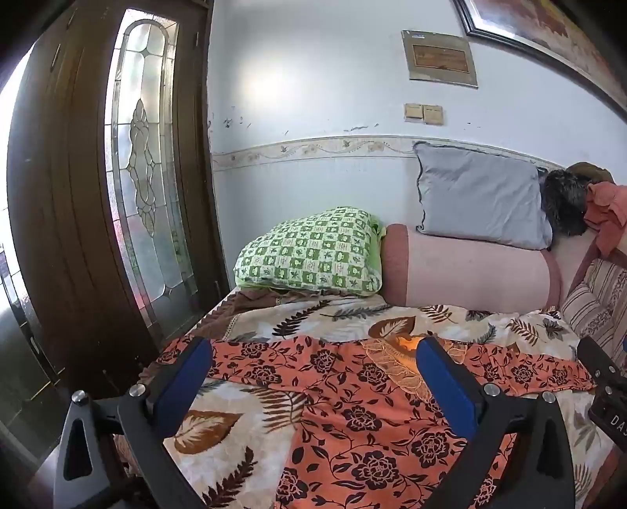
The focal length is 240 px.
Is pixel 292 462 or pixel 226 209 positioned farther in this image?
pixel 226 209

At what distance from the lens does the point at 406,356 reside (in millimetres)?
533

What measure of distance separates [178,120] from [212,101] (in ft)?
1.024

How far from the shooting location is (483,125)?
69.7cm

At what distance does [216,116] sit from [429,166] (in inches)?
43.57

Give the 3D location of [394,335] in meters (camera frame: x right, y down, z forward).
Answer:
(0.227, 0.184, 0.621)

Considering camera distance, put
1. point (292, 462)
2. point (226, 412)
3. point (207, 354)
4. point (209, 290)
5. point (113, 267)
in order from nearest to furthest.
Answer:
point (207, 354) → point (292, 462) → point (226, 412) → point (113, 267) → point (209, 290)

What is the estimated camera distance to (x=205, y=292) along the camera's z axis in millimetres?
1184

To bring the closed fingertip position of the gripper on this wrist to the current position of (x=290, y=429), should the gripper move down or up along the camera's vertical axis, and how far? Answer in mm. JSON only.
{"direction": "down", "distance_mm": 247}

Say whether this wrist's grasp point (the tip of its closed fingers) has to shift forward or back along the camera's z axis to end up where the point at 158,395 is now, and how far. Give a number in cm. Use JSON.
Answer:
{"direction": "back", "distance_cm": 7.0}

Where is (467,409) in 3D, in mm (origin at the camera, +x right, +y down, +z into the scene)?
(53, 48, 59)

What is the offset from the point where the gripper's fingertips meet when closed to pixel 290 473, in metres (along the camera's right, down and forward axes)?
(-0.033, 0.278, 0.138)

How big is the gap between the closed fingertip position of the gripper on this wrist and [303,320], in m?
0.578

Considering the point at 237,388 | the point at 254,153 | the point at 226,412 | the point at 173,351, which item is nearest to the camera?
the point at 226,412

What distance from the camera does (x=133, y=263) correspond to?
29.67 inches

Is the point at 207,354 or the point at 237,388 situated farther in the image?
the point at 237,388

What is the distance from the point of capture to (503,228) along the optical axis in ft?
2.305

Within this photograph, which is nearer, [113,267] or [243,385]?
[243,385]

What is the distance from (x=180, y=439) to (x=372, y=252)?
790mm

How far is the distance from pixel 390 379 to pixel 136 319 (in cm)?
91.9

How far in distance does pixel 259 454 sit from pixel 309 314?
0.446 metres

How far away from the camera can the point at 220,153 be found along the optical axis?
44.70 inches

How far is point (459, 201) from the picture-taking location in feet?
2.484

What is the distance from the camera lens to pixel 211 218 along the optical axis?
3.808ft

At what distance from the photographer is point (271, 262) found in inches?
31.72

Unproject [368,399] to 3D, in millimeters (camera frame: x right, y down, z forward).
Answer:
(114, 265, 428)

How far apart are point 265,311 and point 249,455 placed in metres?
0.429
